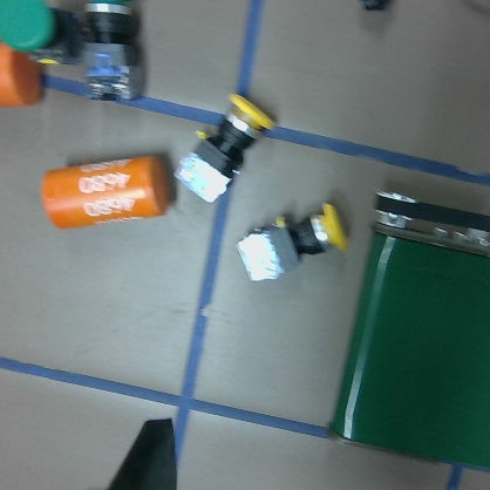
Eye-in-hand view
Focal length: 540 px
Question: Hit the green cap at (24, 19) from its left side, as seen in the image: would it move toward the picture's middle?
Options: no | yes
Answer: yes

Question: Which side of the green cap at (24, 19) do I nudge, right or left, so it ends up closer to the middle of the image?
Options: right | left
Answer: left

